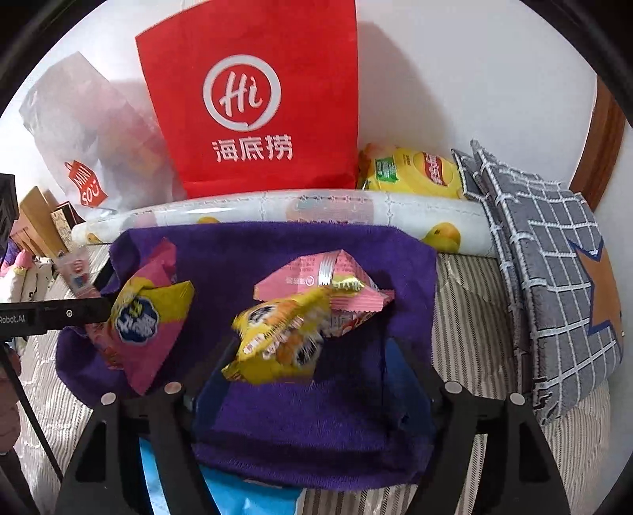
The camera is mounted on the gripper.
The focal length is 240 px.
Please report the distance between the lens and the spot at x=315, y=380. In cm, please. 16.7 centimeters
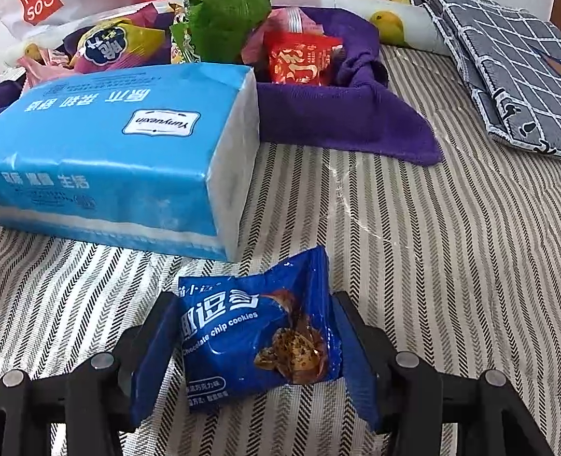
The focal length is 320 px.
Please report the distance between the lens and the spot at x=117, y=40. In cm, please. 20.6 centimeters
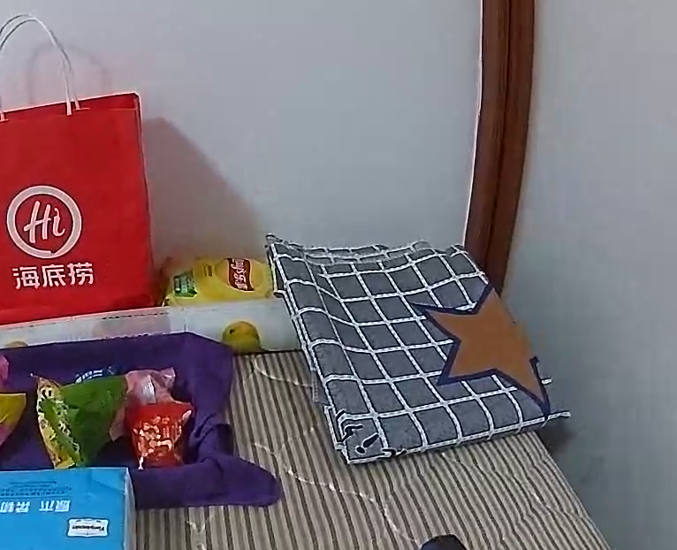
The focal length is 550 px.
Please report the distance between the lens and the spot at x=385, y=177. In cm, please. 74.8 centimeters
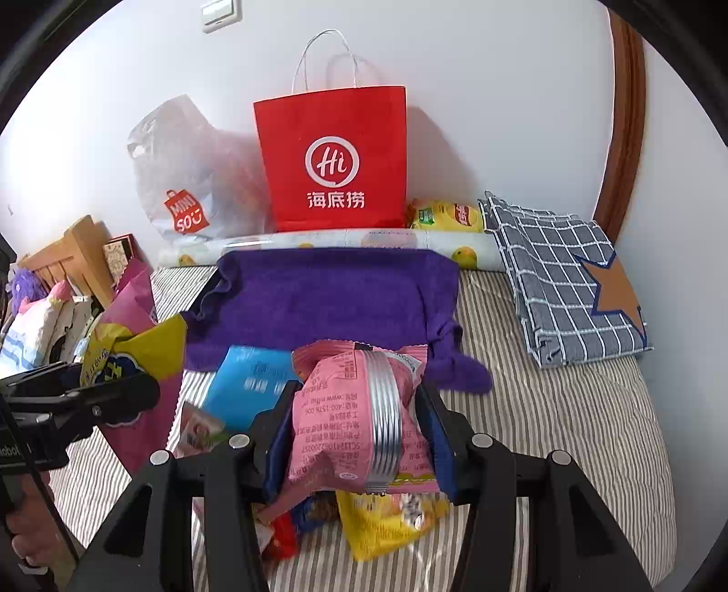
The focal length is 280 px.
Please report the distance between the lens and the spot at x=583, y=279. In cm, please. 33.6 centimeters
